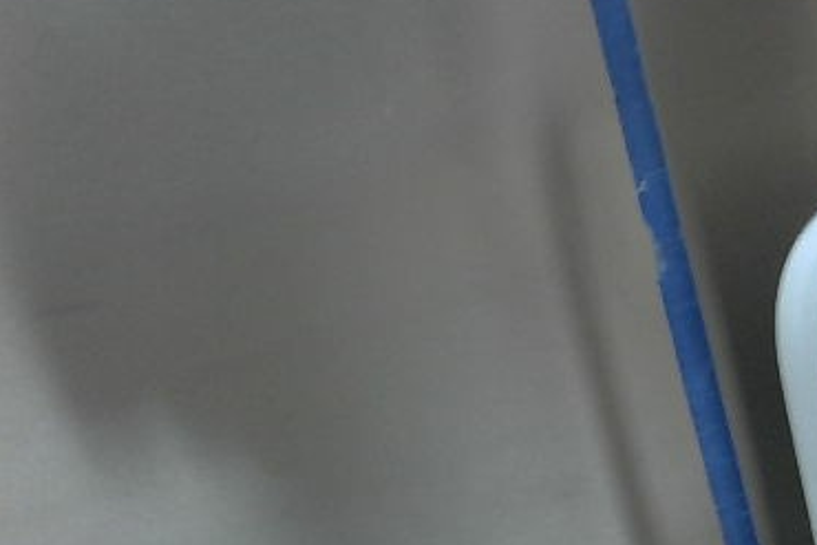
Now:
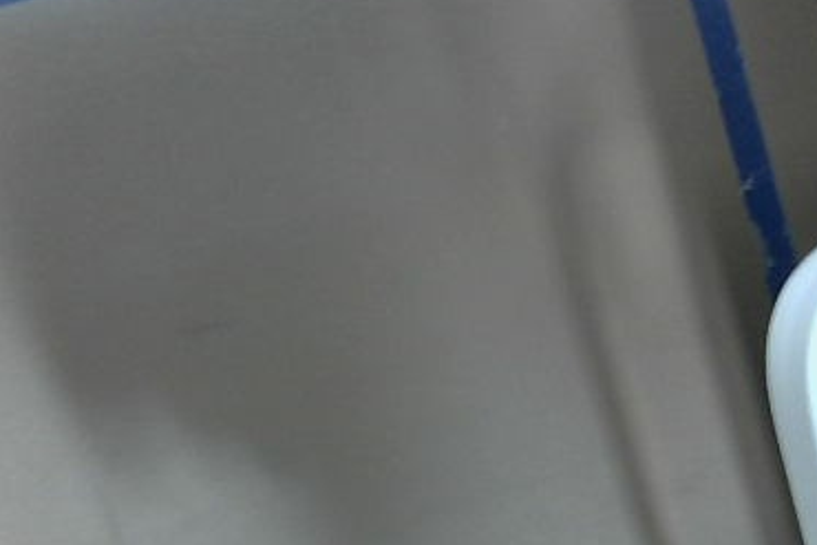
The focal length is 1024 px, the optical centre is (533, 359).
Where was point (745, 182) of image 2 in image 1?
[639, 183]
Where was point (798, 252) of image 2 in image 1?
[692, 257]
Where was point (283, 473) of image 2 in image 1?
[143, 462]
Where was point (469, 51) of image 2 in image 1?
[355, 35]
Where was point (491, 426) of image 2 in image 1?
[366, 422]
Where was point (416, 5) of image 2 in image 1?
out of view
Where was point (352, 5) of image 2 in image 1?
out of view
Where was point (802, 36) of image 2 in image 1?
[703, 38]
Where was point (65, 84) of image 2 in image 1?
out of view
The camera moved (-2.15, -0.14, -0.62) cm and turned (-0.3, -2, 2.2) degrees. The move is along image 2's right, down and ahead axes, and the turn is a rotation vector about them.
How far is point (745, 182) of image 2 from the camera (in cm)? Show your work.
Same point in image 1: (639, 183)
Lens distortion: small
Corrected for the turn = (639, 183) rotated by (0.3, 2, -2.2) degrees = (668, 172)
Disparity in x = 668 − 745 = -77 px
Pixels from centre = 668 − 533 = 135 px
Depth = (focal length × move right − pixels from centre × move ahead) / disparity = (1024 × (-2.15) − 135 × (-0.62)) / (-77) = (-2201.6 − (-83.7)) / (-77) = -2117.9 / (-77) = 27.5 cm
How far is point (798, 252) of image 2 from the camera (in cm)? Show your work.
Same point in image 1: (692, 257)
Lens distortion: small
Corrected for the turn = (692, 257) rotated by (0.3, 2, -2.2) degrees = (725, 244)
Disparity in x = 725 − 798 = -73 px
Pixels from centre = 725 − 533 = 192 px
Depth = (focal length × move right − pixels from centre × move ahead) / disparity = (1024 × (-2.15) − 192 × (-0.62)) / (-73) = (-2201.6 − (-119.04)) / (-73) = -2082.56 / (-73) = 28.5 cm
